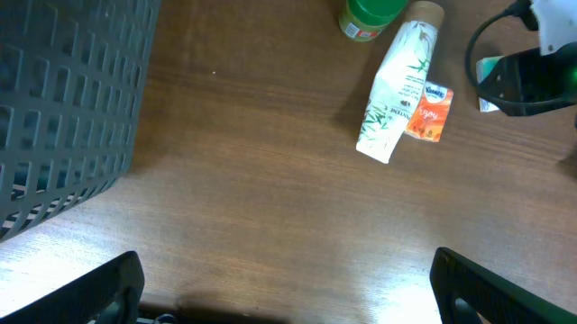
fingertip distance (the tube seen at [401, 73]) (centimeters):
36.1
